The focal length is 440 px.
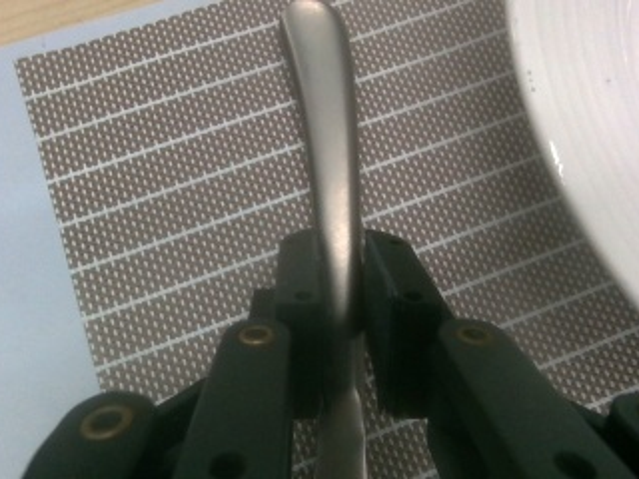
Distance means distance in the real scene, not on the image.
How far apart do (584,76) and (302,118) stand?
6.1cm

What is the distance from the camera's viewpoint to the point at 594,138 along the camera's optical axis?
0.286 ft

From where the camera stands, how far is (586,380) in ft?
0.360

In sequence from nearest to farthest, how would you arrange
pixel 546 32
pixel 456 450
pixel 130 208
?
pixel 456 450
pixel 546 32
pixel 130 208

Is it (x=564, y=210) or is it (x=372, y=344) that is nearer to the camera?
(x=372, y=344)

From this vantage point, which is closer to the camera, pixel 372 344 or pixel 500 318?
pixel 372 344

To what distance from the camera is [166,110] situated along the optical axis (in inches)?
4.57

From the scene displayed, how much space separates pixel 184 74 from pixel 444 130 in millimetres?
73

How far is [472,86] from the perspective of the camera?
4.84 inches

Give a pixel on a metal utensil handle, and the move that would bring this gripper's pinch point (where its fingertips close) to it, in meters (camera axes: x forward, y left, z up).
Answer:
(328, 128), offset (-0.010, 0.002, 0.034)

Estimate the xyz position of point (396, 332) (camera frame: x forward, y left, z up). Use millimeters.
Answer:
(75, -13, -16)

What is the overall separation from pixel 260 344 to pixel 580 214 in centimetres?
6.2

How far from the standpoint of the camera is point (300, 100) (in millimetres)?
108

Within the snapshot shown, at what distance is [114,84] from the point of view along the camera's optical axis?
116 mm

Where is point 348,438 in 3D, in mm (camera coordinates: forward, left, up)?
(87, -6, -40)

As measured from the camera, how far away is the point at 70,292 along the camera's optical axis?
0.347ft

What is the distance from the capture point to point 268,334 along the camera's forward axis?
7.0 cm

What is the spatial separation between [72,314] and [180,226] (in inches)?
1.35
